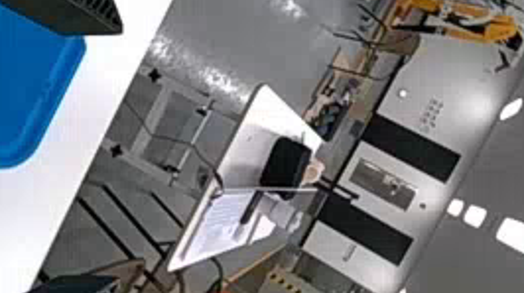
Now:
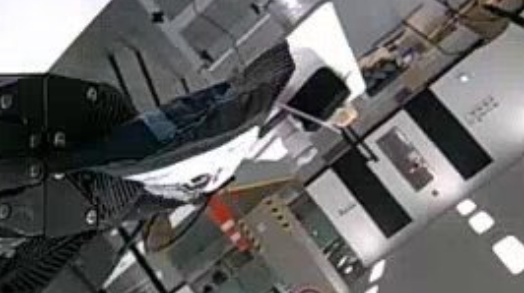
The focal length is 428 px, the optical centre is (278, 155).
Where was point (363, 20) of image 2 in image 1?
[297, 81]
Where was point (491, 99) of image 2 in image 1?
[434, 102]
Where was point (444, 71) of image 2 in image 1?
[383, 95]
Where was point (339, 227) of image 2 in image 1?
[349, 273]
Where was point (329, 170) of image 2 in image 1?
[318, 222]
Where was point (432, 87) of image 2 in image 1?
[379, 111]
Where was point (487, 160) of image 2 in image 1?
[455, 157]
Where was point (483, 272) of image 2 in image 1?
[497, 263]
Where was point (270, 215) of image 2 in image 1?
[279, 288]
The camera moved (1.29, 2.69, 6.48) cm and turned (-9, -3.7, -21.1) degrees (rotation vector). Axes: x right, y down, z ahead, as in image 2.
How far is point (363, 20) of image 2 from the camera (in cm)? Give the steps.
Same point in image 1: (297, 81)
Lens distortion: small
Corrected for the turn = (297, 81) rotated by (9, 3.7, 21.1) degrees = (365, 28)
Shift in y = 28 − 20 = 8 px, too small to triangulate
Depth ≈ 362.4 cm
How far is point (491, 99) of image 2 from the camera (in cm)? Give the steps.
Same point in image 1: (434, 102)
Lens distortion: small
Corrected for the turn = (434, 102) rotated by (9, 3.7, 21.1) degrees = (491, 100)
Shift in y = 100 − 99 = 1 px, too small to triangulate
Depth ≈ 935.5 cm
